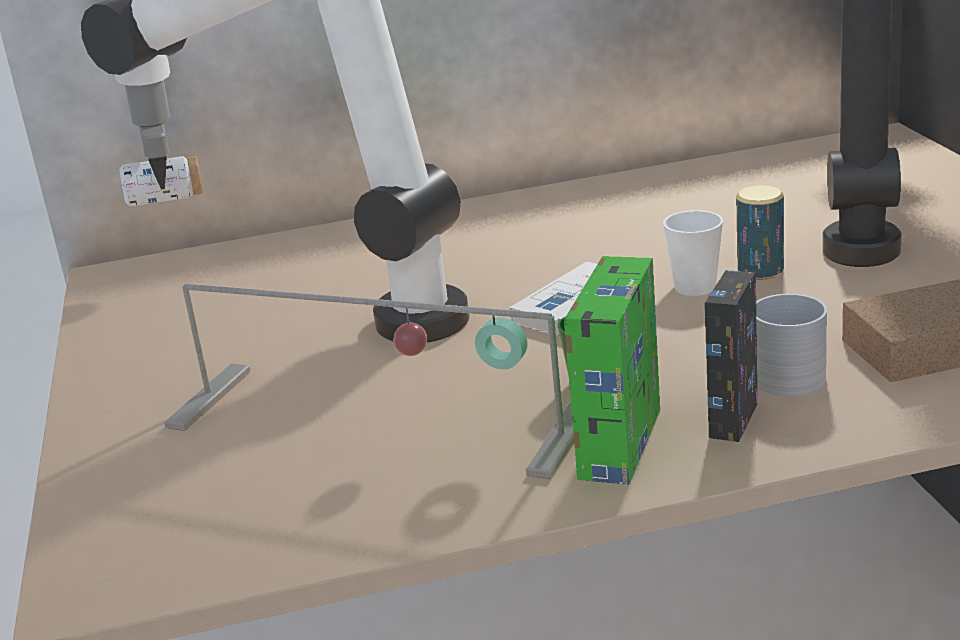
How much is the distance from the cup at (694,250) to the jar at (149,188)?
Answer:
82 cm
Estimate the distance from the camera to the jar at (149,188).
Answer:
201 cm
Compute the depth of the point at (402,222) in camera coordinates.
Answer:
174 cm
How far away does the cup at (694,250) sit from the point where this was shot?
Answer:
183 cm
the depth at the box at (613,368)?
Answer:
139 cm
